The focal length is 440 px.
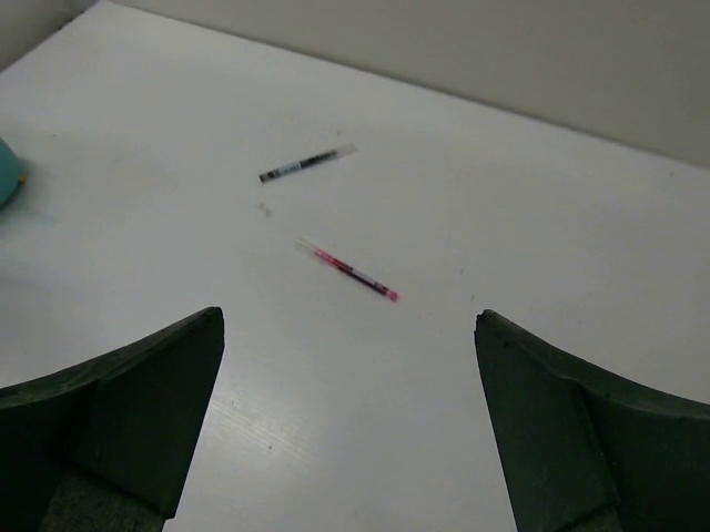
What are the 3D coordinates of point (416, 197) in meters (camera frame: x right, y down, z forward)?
(0.067, -0.085, 0.568)

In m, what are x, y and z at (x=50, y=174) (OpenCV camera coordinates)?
(-0.431, -0.121, 0.590)

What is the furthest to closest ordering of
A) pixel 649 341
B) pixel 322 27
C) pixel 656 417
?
pixel 322 27 → pixel 649 341 → pixel 656 417

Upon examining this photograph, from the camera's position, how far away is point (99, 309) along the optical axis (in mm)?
488

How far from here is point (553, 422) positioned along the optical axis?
0.288ft

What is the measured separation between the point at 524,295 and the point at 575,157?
0.240m

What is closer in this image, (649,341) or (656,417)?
(656,417)

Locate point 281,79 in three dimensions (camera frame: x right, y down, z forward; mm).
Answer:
(-133, -293, 691)

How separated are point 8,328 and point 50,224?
0.141 m

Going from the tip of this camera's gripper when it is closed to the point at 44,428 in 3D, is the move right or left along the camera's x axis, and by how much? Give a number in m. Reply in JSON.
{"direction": "left", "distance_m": 0.044}

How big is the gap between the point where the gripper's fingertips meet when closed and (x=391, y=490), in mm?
312

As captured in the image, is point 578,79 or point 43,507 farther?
point 578,79

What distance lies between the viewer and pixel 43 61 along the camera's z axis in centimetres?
71.7

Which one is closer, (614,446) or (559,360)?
(614,446)

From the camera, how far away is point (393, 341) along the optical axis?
0.469m

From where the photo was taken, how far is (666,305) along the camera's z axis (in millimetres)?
488

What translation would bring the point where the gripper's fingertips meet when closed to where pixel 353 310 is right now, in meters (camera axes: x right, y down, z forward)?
(-0.007, 0.034, 0.338)

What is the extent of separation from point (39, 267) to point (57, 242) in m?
0.037

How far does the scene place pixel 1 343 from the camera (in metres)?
0.469

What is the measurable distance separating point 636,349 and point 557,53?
0.381 metres

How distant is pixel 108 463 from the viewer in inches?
3.29

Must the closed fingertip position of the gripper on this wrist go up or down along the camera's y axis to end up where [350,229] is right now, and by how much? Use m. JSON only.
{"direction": "up", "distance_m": 0.060}

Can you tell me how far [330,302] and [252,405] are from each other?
0.136m

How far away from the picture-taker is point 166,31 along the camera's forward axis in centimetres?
75.9

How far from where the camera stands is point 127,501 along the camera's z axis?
9.1cm

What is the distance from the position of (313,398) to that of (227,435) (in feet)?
0.291

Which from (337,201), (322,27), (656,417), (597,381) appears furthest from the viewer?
(322,27)
